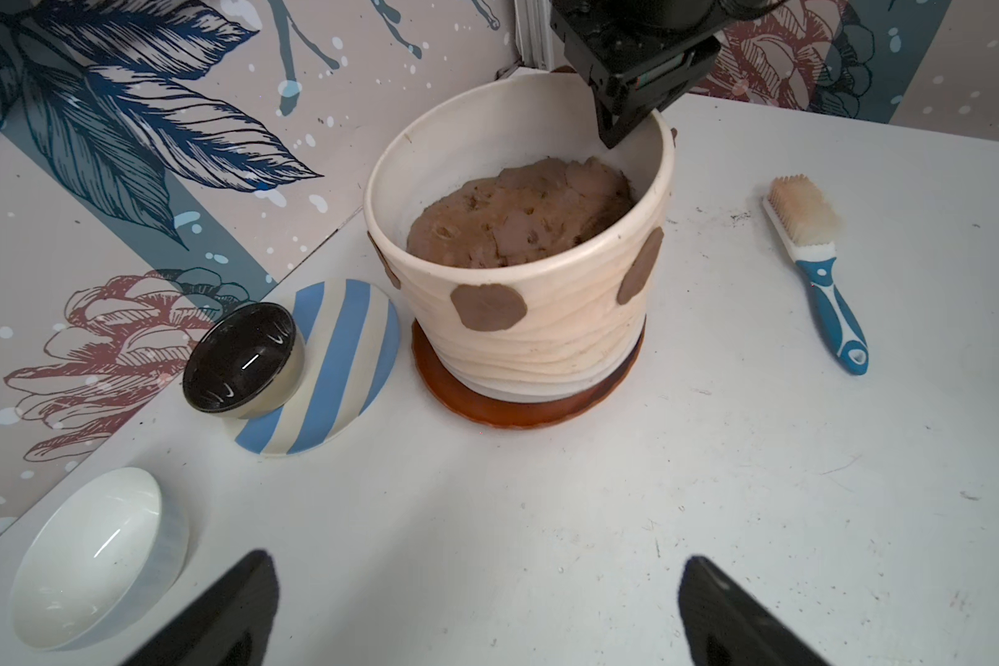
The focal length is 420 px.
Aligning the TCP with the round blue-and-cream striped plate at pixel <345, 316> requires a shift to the left.
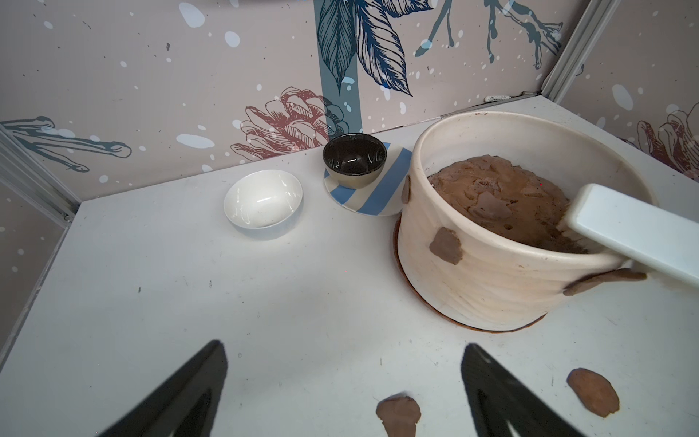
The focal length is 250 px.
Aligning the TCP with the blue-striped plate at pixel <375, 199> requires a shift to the right.
